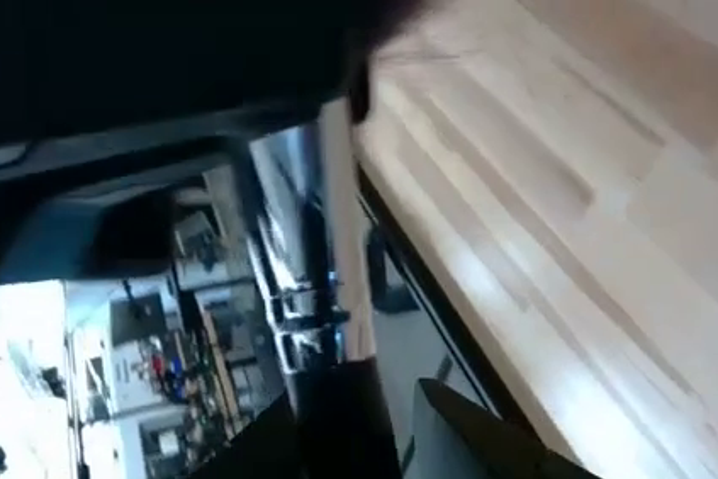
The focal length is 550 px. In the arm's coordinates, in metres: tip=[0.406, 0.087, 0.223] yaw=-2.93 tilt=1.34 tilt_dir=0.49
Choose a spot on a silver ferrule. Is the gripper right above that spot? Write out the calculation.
Silver ferrule: pixel (308, 221)
Where the gripper would land: right of the picture
Error right in the picture ≈ 0.007 m, after correcting for the viewing angle (in raw pixels, the point is left of the landing spot)
Error up in the picture ≈ 0.046 m
Picture right, in the arm's axes = (cos(yaw), sin(yaw)) = (cos(-2.93), sin(-2.93)) = (-0.978, -0.210)
Picture up, in the arm's axes = (-sin(yaw), cos(yaw)) = (0.210, -0.978)
Move = error right × picture right + error up × picture up = 0.007 × (-0.978, -0.210) + 0.046 × (0.210, -0.978) = (0.003, -0.046) m
Goal = tip + move = (0.406, 0.087) + (0.003, -0.046) = (0.409, 0.041) m
Distance to move = √(0.003² + (-0.046)²) = 0.046 m
Lined up (within 0.02 m)? 0.046 ≥ 0.02, so no
